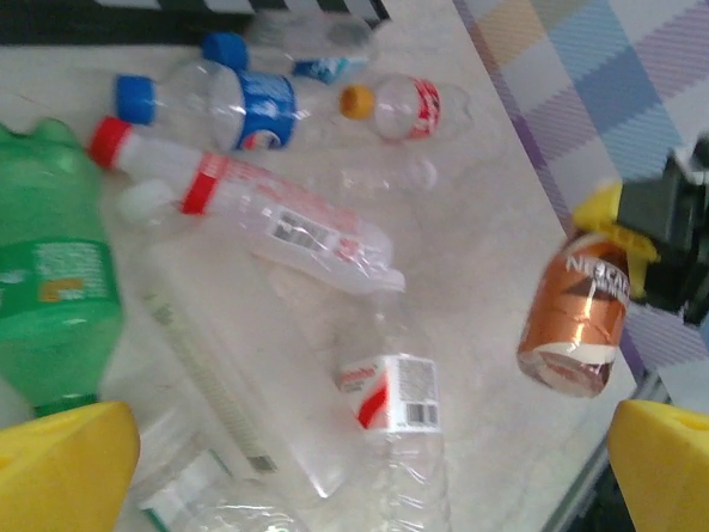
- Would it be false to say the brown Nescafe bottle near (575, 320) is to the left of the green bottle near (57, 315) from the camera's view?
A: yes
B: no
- A
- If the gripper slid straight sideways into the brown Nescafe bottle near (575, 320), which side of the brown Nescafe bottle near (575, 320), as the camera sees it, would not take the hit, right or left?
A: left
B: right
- B
